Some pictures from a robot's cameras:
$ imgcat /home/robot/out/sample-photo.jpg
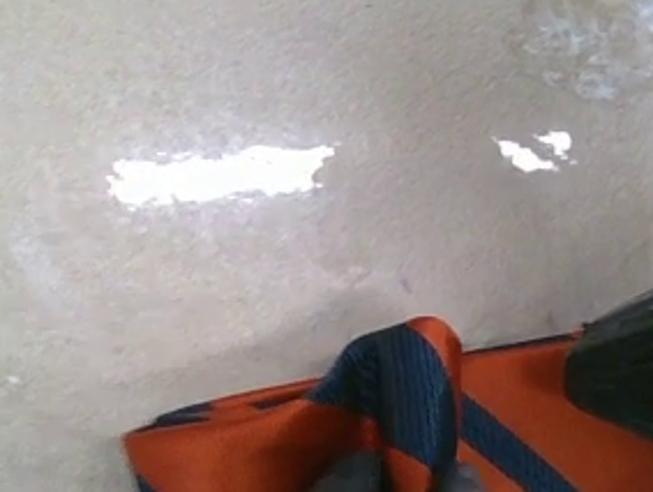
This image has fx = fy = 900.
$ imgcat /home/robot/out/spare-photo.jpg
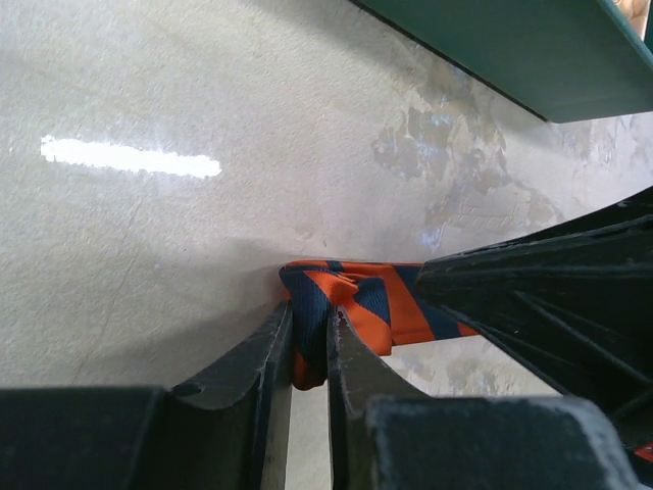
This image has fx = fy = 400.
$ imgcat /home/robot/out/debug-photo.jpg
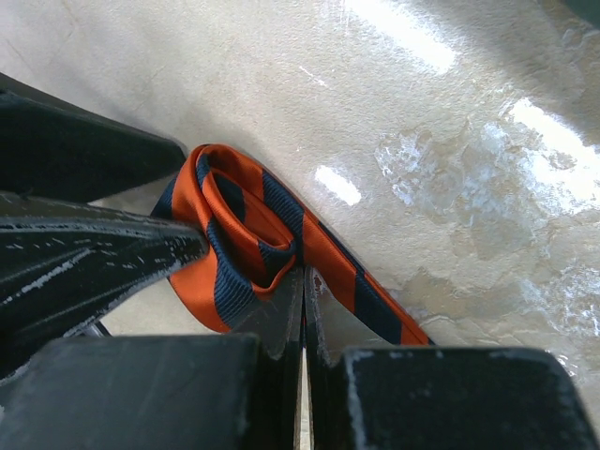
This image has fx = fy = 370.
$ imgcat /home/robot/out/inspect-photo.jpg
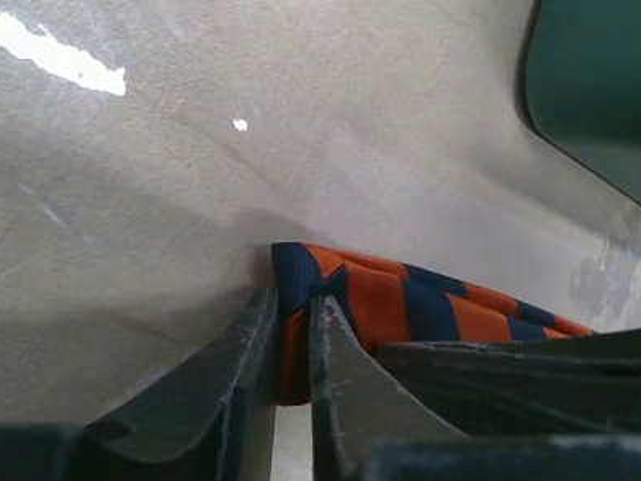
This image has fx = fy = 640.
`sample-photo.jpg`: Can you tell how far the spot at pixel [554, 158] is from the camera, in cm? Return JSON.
{"value_cm": 18.7}
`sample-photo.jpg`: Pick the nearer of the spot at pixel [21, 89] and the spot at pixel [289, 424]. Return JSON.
{"value": "spot at pixel [289, 424]"}
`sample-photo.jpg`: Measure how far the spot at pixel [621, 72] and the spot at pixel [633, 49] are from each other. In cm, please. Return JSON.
{"value_cm": 0.6}
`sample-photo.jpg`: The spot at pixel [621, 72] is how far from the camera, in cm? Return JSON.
{"value_cm": 19.2}
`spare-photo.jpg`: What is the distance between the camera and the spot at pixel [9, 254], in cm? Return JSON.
{"value_cm": 11.0}
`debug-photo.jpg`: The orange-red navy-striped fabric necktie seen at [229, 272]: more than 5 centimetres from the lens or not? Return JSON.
{"value": true}
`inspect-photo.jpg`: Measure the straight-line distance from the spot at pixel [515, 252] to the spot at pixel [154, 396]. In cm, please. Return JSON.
{"value_cm": 17.2}
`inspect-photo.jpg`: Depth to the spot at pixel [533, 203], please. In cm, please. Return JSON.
{"value_cm": 23.6}
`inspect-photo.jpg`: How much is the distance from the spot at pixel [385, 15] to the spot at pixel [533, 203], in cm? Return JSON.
{"value_cm": 10.2}
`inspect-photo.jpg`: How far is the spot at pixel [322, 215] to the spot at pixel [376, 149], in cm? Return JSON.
{"value_cm": 2.6}
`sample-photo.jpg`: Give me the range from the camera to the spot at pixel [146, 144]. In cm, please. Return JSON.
{"value_cm": 17.0}
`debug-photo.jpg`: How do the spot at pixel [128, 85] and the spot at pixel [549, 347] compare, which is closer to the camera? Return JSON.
{"value": "spot at pixel [549, 347]"}
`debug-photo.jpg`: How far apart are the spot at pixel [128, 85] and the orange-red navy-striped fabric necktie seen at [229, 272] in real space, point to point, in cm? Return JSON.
{"value_cm": 12.4}
